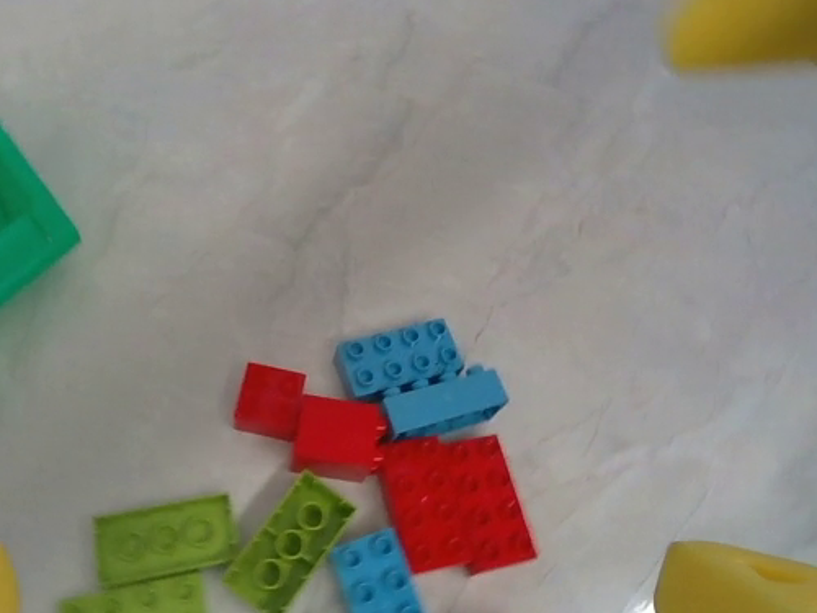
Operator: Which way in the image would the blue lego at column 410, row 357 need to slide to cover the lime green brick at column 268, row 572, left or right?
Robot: left
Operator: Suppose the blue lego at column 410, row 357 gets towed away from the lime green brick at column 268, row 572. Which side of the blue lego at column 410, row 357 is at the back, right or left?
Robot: left
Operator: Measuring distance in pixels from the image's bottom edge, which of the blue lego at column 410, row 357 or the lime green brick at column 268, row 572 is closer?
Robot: the lime green brick
